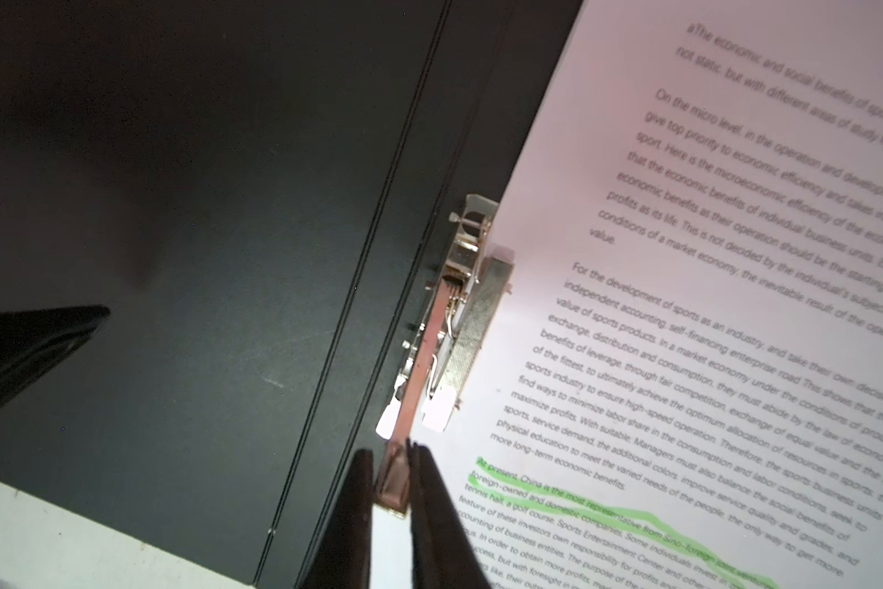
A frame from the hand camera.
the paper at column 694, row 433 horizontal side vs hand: right
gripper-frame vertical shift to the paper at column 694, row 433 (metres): 0.039 down
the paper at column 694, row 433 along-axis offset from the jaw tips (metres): 0.040
